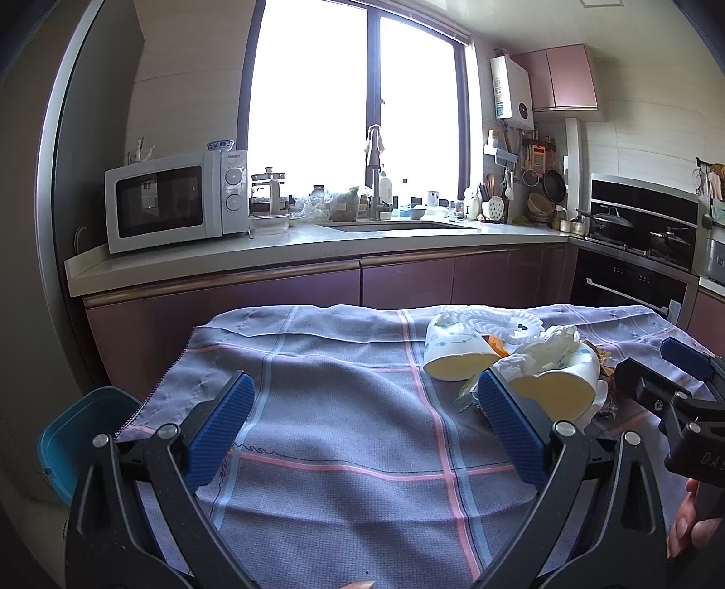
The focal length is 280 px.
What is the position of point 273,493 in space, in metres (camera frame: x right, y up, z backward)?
(-0.065, -0.143, -0.153)

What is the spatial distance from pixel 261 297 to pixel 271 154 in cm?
87.1

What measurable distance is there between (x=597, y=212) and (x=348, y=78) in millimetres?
1865

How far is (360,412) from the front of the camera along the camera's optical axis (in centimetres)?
24.4

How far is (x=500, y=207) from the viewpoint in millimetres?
1628

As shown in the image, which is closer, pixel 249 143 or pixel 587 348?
pixel 587 348

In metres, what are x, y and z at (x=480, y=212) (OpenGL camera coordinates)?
(0.752, 0.530, -1.674)

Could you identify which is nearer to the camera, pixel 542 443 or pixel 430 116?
pixel 542 443

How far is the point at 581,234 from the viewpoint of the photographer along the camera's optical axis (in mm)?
1476

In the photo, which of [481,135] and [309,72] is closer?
[309,72]

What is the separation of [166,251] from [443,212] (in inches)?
54.13

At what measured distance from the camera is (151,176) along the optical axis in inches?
21.75

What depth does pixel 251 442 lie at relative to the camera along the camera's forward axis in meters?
0.187

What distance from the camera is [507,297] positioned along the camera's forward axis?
3.675 ft

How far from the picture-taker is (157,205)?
0.591 m

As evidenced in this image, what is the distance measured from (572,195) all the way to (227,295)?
2.276m

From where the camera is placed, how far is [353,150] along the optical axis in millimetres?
1325
